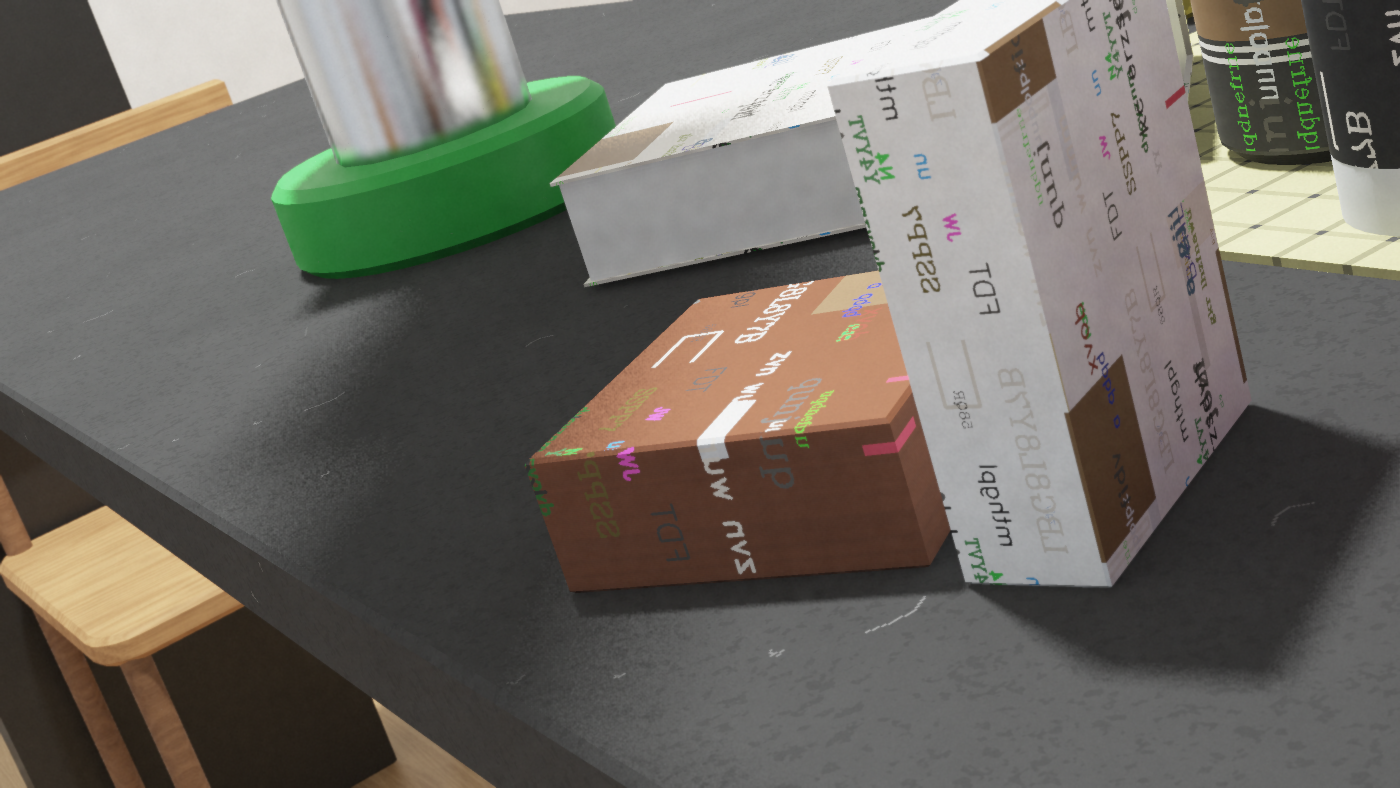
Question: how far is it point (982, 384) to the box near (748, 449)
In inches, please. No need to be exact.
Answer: 2

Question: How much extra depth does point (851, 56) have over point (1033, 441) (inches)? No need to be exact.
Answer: 12

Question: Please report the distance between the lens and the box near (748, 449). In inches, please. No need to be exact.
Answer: 12

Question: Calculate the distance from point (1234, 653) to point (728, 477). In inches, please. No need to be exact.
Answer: 4

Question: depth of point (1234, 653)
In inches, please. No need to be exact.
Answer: 10

